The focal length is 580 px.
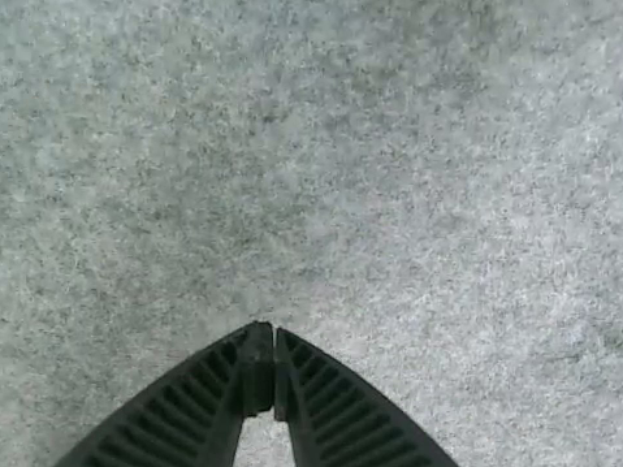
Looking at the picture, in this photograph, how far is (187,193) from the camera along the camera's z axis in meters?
0.223

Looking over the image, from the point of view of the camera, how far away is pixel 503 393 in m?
0.259

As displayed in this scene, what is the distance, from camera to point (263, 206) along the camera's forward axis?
0.743ft

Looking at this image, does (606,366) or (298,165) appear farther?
(606,366)

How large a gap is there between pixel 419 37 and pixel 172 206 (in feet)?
0.361

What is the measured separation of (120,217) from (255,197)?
52 mm

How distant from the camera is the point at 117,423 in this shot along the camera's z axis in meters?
0.095

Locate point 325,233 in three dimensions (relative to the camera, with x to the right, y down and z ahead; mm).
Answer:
(6, 0, 232)

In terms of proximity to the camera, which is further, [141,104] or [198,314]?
[198,314]

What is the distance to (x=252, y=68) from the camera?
0.211 m

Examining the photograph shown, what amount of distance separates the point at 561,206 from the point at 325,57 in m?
0.110

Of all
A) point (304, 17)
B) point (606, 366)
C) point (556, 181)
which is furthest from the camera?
point (606, 366)

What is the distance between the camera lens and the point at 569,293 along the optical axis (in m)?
0.246

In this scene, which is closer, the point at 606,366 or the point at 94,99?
the point at 94,99

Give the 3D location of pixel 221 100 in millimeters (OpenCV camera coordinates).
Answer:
(-33, -48, 214)

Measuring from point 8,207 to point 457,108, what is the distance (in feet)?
0.564

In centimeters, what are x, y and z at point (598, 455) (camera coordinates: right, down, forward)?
(13.4, 10.4, 27.2)

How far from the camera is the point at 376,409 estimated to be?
10.4 centimetres

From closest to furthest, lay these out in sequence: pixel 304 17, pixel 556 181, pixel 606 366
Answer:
pixel 304 17, pixel 556 181, pixel 606 366

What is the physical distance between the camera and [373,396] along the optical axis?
0.107 m

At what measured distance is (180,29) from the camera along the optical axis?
20.6 cm

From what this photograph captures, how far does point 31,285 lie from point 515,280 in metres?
0.195

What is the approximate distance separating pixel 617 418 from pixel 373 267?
0.137m
